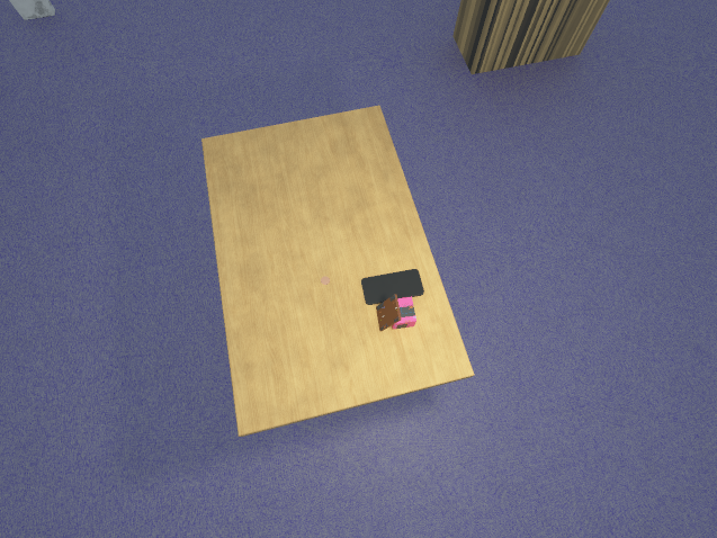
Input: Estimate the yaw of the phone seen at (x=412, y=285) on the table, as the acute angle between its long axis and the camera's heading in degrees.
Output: 79
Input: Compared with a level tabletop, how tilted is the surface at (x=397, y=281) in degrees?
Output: 0
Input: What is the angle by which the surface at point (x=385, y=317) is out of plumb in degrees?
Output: 28
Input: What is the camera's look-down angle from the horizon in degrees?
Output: 66
